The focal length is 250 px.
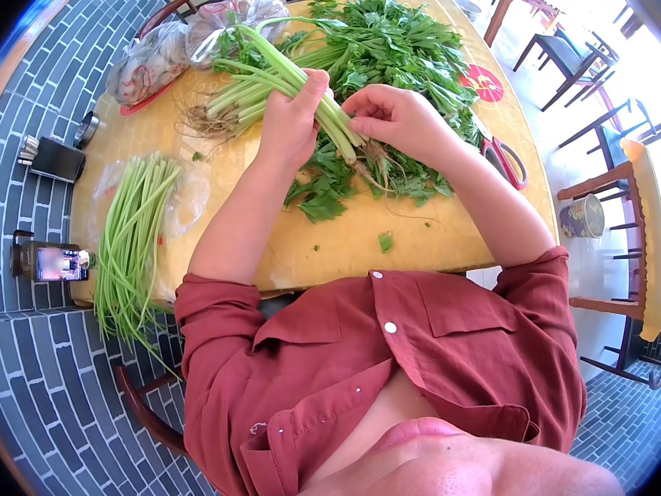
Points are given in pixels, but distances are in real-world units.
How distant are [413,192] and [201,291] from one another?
0.996 feet

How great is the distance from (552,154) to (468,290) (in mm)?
1357

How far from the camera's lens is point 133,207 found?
0.36 m

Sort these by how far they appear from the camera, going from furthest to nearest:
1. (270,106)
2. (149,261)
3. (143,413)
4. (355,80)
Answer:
(143,413), (149,261), (355,80), (270,106)

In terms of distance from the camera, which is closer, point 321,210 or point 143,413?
point 321,210

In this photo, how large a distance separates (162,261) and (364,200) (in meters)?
0.36

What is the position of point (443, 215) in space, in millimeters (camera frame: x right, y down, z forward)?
(166, -49, 345)

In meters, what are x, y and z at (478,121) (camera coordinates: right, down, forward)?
(0.246, -0.211, 0.331)

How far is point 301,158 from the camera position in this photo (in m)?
0.27

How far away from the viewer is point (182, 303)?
0.27 meters

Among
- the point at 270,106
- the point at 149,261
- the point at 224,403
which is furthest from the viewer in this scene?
the point at 149,261

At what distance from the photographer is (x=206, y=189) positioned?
372 mm

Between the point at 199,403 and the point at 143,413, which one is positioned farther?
the point at 143,413

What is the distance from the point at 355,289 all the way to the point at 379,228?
0.11 metres

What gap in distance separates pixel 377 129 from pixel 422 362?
222 millimetres

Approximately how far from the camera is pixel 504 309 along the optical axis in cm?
22.7

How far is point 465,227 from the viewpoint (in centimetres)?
34.0

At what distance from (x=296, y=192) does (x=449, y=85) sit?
29.7cm

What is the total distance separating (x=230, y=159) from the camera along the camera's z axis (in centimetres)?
38.6

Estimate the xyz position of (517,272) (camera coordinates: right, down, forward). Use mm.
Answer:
(236, 29, 256)

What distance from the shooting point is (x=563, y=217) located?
887 mm

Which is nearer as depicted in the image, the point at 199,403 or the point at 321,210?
the point at 199,403

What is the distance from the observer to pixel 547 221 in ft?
1.04
